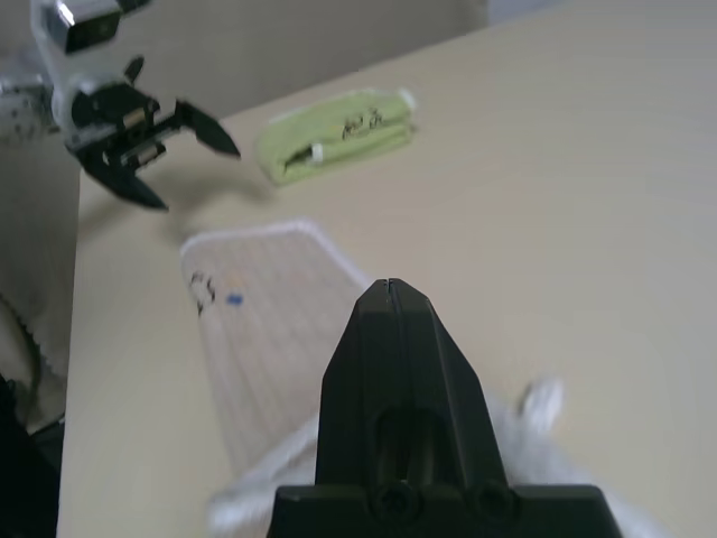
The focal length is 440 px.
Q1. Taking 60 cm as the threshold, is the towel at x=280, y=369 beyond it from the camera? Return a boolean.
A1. False

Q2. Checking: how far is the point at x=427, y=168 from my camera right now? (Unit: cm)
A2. 38.6 cm

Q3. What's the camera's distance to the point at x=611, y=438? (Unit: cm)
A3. 18.4 cm

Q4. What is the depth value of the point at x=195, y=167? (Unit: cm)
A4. 52.8 cm

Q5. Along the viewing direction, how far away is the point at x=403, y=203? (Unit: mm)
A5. 354 mm

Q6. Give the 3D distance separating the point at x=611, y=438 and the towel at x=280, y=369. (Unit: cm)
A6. 16.2 cm

